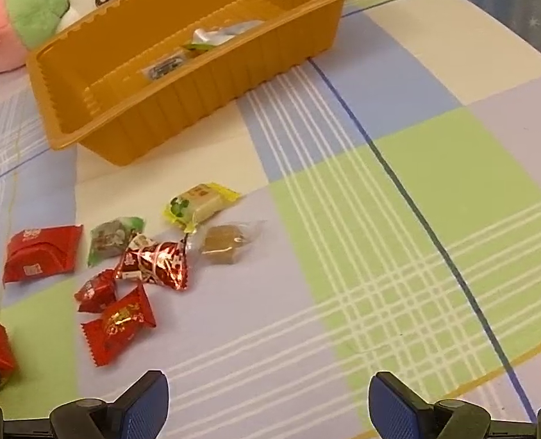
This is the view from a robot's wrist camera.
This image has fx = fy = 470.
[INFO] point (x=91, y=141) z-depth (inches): 13.0
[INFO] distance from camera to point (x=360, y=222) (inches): 10.9
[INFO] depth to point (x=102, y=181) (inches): 14.6
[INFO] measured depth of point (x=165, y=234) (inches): 12.4
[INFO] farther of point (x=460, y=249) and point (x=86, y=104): point (x=86, y=104)
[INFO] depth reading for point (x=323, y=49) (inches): 15.6
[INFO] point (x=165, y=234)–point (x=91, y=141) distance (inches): 3.6
